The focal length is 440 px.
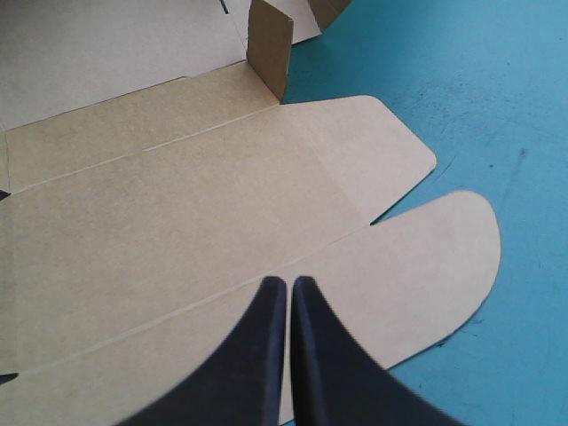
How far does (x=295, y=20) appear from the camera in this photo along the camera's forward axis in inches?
21.48

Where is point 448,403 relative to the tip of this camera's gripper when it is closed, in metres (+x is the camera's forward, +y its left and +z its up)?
(0.155, -0.103, -0.100)

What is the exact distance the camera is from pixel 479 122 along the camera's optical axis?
0.442m

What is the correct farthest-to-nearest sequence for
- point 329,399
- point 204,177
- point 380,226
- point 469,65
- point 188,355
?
point 469,65 > point 204,177 > point 380,226 > point 188,355 > point 329,399

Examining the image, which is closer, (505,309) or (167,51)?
(505,309)

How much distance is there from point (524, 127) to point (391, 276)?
0.224 meters

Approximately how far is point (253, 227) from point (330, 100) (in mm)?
184

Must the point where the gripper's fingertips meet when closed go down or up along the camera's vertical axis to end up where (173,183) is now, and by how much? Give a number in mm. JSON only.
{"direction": "up", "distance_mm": 40}

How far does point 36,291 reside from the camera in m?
0.341

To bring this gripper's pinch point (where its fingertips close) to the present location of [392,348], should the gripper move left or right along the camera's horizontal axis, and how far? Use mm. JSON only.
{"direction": "right", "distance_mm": 73}

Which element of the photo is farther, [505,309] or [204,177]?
[204,177]

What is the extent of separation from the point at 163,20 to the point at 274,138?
200 mm

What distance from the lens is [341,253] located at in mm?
349

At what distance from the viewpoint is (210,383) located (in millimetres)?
70

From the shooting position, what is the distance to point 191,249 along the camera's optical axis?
14.08 inches

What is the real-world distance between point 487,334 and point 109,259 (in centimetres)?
28.9

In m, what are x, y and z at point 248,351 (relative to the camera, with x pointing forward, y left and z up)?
(0.081, 0.006, -0.029)

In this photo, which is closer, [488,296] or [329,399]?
[329,399]

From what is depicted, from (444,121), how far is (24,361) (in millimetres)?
415

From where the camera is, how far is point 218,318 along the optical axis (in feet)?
1.047

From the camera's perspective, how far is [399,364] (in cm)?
29.4

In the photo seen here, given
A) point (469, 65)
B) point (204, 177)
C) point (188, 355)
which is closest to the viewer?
point (188, 355)

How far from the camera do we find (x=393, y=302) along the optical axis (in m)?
0.321

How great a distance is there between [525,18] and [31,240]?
2.012 feet

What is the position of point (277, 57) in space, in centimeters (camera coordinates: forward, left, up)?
(45.4, 0.6, 14.0)

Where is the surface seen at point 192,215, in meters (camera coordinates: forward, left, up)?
(0.381, 0.079, -0.020)

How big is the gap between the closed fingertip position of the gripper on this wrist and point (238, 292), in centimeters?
21.6
